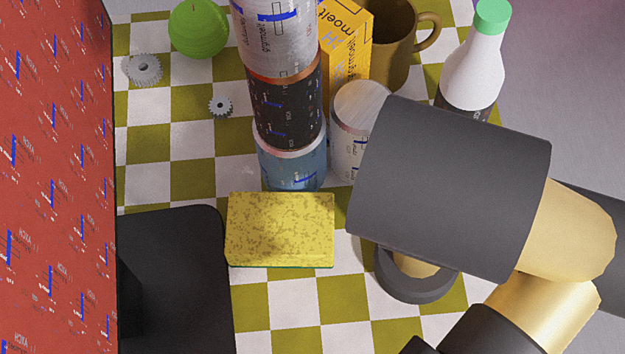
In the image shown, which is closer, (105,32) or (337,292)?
(105,32)

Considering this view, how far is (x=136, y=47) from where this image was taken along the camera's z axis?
0.856m

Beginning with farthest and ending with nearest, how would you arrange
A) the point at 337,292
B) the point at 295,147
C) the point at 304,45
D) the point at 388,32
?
the point at 388,32, the point at 337,292, the point at 295,147, the point at 304,45

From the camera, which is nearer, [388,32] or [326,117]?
[326,117]

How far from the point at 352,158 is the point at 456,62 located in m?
0.144

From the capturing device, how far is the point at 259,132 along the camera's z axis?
659 millimetres

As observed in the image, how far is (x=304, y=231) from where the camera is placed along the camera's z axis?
2.297 feet

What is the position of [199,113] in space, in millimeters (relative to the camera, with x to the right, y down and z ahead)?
(-135, -75, 811)

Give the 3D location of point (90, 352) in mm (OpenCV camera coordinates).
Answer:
(-156, 123, 479)

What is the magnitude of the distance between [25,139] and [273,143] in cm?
27.5

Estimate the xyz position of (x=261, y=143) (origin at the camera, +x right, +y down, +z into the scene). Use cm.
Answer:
(-5.0, -3.3, 66.9)

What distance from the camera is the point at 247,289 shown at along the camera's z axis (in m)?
0.716

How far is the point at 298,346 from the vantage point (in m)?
0.689

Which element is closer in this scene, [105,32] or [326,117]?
[105,32]

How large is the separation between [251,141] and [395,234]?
513mm

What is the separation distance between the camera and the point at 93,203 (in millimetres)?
542

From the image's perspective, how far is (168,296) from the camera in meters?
0.705

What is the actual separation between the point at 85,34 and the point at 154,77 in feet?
0.761

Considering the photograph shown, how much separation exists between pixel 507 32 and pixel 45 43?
149.1cm

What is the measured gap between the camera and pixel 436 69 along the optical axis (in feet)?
2.726

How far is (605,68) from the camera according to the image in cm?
171.0

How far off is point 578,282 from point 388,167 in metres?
0.173

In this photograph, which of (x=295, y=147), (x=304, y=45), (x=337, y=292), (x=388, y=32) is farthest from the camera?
(x=388, y=32)
